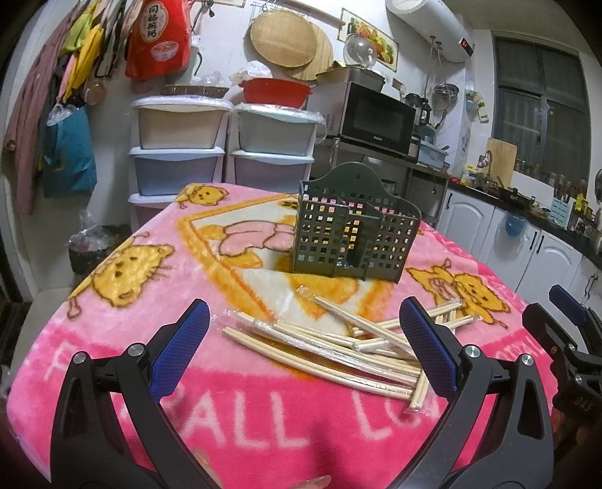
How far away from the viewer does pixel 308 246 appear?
0.317 m

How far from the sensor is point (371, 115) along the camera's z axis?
89.9 centimetres

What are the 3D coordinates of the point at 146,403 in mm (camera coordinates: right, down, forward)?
(-44, 47, 42)

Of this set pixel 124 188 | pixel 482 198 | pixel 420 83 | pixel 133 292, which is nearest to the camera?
pixel 133 292

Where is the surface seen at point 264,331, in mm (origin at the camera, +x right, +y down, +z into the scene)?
(-34, 86, 205)

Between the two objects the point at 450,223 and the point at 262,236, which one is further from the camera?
the point at 450,223

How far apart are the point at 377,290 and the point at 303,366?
0.179m

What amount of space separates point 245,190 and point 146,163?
0.365 m

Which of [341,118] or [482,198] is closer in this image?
[341,118]

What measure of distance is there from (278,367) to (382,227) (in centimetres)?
23.0

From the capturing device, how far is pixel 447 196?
1.532m

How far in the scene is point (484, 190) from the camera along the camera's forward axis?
1533mm

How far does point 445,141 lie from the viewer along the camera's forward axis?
168.1cm

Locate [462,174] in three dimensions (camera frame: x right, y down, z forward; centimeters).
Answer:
(157.7, -63.4, 178.6)

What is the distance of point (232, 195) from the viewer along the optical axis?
66.3 cm

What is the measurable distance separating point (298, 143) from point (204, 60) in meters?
0.642

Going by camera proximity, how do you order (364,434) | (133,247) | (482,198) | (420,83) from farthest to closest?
(420,83)
(482,198)
(133,247)
(364,434)

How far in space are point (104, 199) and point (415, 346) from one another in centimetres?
121.4

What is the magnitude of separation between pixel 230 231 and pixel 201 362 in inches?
11.50

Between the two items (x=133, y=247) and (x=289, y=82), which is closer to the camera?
(x=133, y=247)

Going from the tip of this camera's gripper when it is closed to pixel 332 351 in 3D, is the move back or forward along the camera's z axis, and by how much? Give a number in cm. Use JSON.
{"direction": "forward", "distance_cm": 6.5}

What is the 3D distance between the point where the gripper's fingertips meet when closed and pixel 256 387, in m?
0.095

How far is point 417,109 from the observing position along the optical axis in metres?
1.125

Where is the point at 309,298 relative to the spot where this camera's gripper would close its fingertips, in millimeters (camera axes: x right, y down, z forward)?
(11, 37, 152)

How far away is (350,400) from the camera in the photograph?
0.511ft

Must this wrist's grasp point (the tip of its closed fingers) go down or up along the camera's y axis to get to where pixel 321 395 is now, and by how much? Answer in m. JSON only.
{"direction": "down", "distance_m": 0.092}

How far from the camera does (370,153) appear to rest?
984 millimetres
